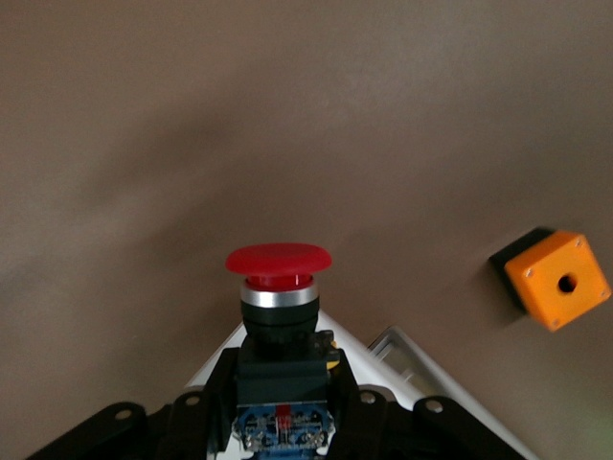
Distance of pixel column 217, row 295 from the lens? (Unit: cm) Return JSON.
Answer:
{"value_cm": 41.7}
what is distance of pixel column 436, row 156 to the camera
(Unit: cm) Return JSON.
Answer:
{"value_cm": 40.9}
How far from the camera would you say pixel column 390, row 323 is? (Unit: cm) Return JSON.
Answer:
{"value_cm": 43.7}
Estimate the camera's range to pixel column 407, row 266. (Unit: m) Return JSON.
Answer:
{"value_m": 0.427}
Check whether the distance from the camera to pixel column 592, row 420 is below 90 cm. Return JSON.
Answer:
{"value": true}
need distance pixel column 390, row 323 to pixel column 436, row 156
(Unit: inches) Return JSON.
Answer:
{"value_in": 7.8}
